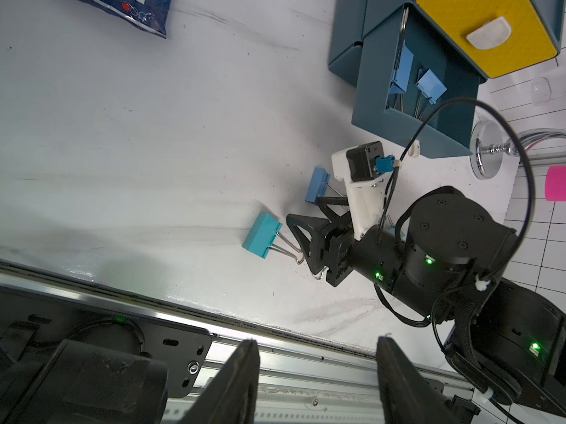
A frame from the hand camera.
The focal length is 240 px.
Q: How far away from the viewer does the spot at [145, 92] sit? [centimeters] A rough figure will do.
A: 27 centimeters
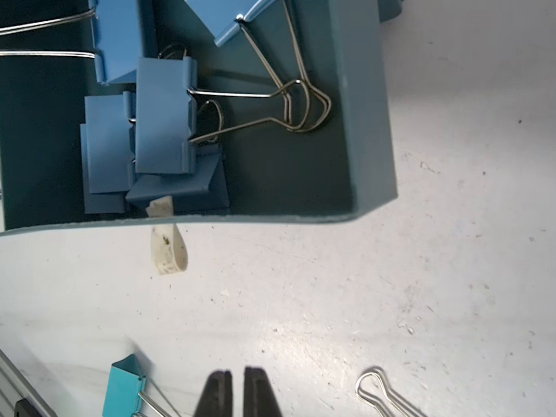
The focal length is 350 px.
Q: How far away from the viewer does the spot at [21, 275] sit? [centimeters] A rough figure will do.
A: 43 centimeters
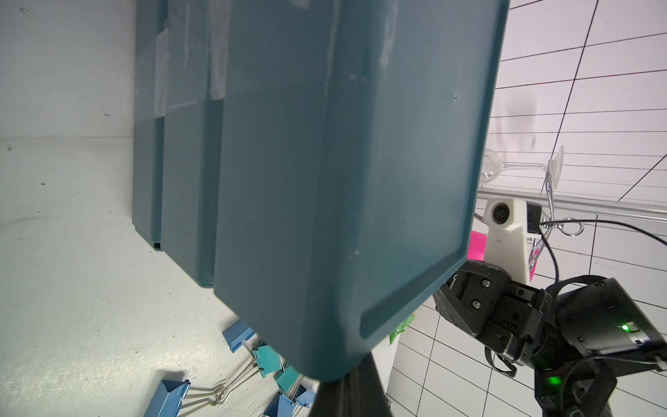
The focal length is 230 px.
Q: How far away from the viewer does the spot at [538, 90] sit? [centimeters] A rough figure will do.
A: 40 centimeters
